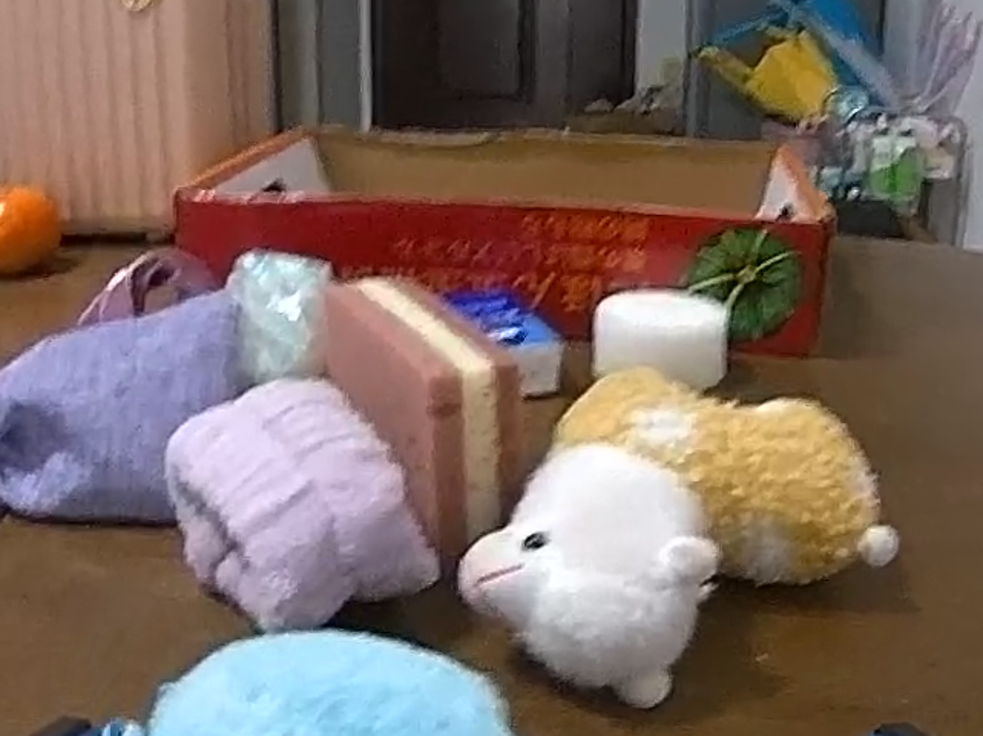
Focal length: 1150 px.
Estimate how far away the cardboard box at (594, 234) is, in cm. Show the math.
Actual size ≈ 32.6 cm
Edge pixels: (175, 201), (825, 253)
Size in the image = √((825 − 175)² + (253 − 201)²) = 652 px
Depth = focal length × actual size / size in the image = 1150 × 32.6 / 652 = 57.5 cm
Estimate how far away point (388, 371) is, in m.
0.357
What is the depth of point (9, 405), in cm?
38.6
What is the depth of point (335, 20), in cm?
445.1
